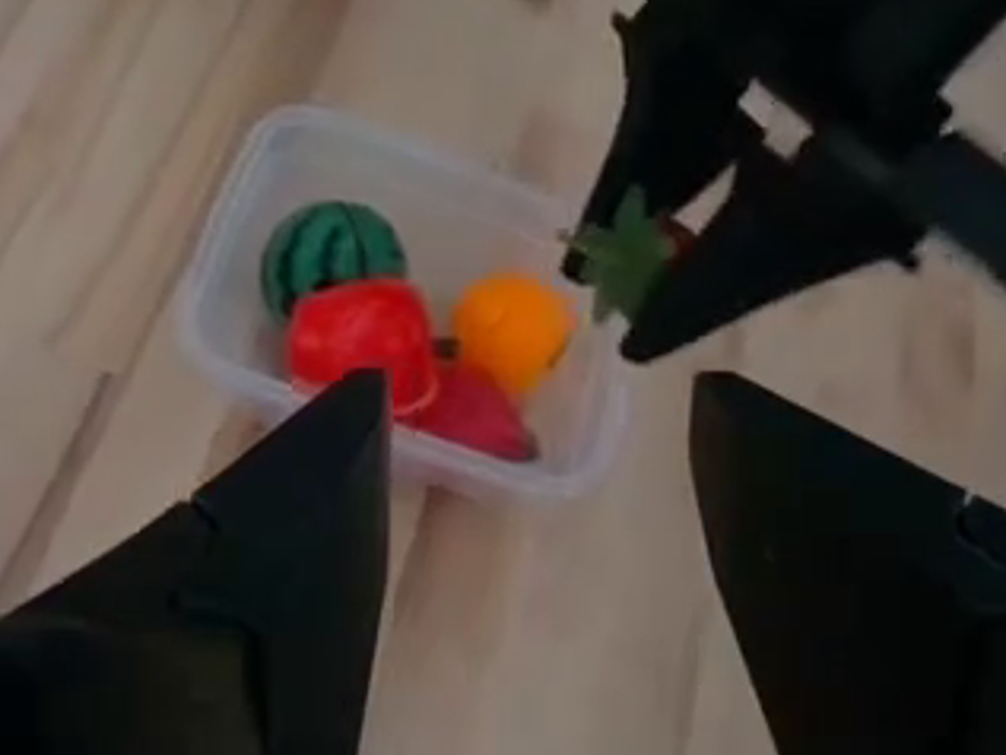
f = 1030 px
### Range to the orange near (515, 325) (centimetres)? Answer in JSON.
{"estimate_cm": 44.0}

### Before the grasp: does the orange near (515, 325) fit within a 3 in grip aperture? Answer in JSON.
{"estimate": true}

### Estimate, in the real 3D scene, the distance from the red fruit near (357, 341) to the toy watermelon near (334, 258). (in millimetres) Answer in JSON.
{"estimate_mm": 49}

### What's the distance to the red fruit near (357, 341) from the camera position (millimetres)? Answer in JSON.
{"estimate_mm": 380}

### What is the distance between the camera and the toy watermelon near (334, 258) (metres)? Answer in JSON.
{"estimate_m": 0.417}

